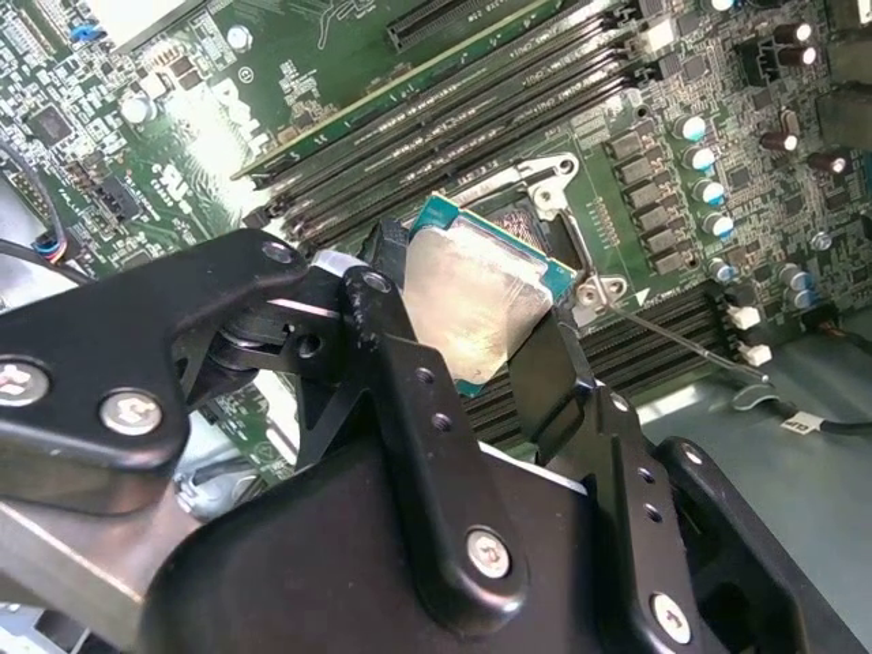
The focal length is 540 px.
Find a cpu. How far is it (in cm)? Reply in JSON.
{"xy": [478, 308], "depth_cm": 14.4}
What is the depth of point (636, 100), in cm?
19.4
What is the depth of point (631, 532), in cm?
7.8
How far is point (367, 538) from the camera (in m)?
0.064
